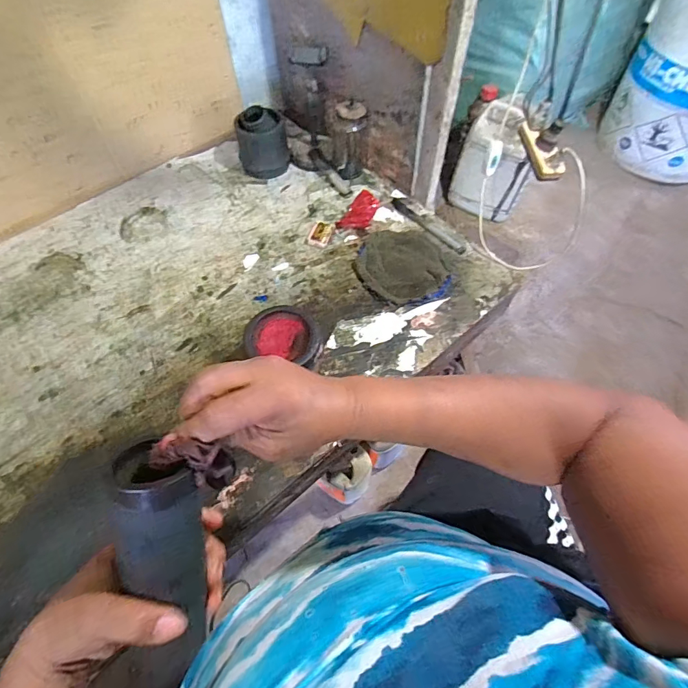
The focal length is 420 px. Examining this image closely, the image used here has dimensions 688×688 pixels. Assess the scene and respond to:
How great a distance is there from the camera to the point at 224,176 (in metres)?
0.92

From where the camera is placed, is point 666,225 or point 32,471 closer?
point 32,471

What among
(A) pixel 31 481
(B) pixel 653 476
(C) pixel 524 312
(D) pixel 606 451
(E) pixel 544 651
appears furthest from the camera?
(C) pixel 524 312

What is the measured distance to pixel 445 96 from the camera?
705 mm

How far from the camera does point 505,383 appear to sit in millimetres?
351

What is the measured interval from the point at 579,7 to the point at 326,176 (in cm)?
87.8

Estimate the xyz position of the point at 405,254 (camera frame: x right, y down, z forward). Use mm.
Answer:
(115, -167, 781)

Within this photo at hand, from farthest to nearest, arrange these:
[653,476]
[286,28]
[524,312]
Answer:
[524,312], [286,28], [653,476]

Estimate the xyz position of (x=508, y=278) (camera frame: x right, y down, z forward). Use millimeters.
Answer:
(299, -119, 761)

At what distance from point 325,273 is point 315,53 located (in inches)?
17.01

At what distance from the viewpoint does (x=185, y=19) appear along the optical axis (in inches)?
31.70

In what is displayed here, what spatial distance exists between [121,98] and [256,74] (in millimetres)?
320

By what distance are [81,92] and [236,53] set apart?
1.114 feet

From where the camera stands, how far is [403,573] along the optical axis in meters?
0.36

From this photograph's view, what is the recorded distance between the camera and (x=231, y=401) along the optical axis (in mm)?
274

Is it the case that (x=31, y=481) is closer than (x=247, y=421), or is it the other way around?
(x=247, y=421)

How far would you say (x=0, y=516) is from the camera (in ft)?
1.79

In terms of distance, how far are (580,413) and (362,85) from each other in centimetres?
73.1

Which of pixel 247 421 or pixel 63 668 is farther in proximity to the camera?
pixel 63 668

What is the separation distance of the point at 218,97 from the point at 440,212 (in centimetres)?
62.2

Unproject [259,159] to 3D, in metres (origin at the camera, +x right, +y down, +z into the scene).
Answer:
(-0.176, -0.384, 0.872)

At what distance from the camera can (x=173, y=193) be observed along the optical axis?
0.89 meters

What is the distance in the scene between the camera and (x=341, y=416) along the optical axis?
323 millimetres
